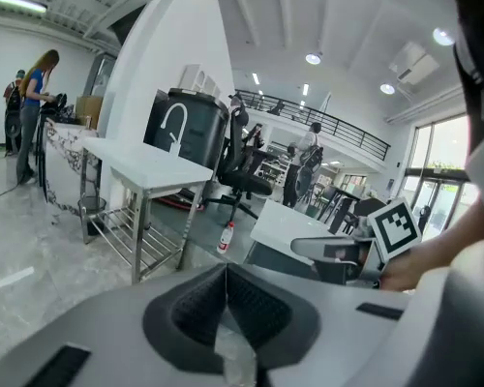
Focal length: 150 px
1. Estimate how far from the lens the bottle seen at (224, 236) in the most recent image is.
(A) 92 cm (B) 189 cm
(A)
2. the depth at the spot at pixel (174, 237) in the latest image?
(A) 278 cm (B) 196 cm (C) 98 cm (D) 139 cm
(C)
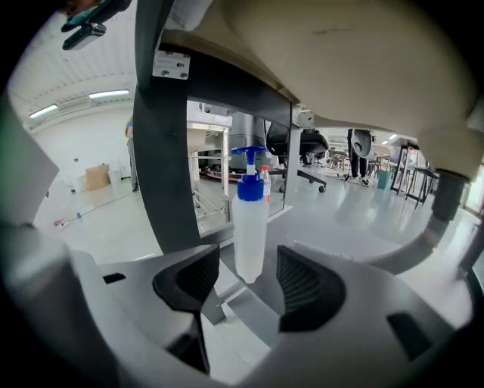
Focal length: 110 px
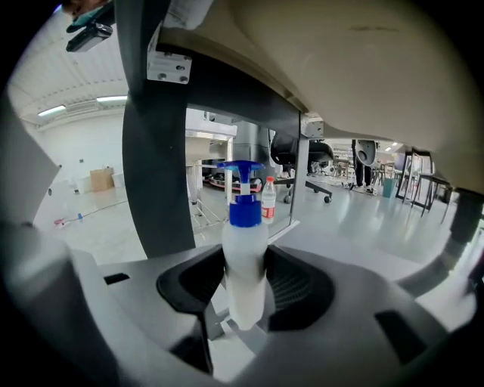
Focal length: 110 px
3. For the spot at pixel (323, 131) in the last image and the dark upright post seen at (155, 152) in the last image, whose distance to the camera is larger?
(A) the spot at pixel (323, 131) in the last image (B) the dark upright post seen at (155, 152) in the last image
(A)
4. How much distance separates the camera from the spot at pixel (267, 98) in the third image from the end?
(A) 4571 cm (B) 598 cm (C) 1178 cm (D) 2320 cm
(B)
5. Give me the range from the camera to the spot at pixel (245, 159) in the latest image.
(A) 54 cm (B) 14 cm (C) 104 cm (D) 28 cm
(C)
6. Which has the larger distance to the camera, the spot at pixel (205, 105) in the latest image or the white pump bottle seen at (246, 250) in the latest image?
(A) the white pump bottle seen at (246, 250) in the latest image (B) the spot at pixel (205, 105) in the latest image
(B)
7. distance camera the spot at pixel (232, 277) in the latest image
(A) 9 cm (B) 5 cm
(A)
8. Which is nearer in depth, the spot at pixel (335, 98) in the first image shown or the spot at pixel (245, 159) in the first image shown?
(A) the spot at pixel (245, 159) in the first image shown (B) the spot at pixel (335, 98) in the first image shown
(A)
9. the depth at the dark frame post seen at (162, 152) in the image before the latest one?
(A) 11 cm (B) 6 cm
(A)
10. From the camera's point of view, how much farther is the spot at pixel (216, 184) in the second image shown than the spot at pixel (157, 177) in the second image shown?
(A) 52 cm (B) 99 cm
(B)
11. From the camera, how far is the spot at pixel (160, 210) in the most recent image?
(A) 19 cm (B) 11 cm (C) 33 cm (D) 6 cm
(B)
